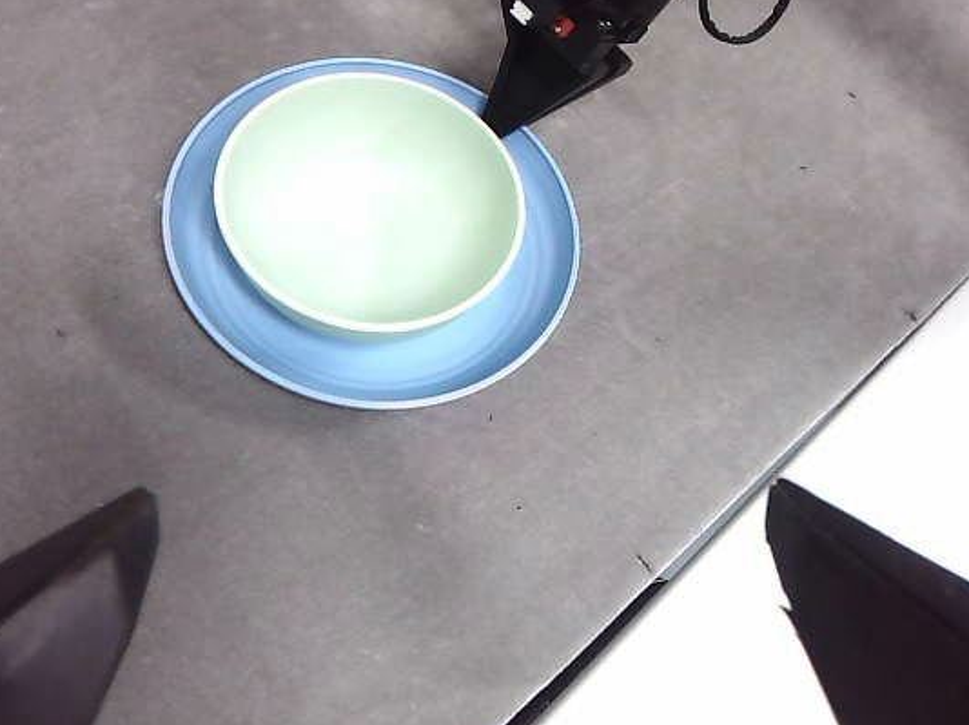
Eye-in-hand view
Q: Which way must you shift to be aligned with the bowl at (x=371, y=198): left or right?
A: left
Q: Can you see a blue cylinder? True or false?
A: False
